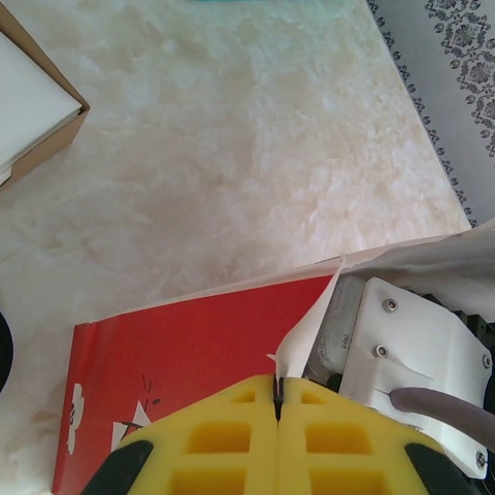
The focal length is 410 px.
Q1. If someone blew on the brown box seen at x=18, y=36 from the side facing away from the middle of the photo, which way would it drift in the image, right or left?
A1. right

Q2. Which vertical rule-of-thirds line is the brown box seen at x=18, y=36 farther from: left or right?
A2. right

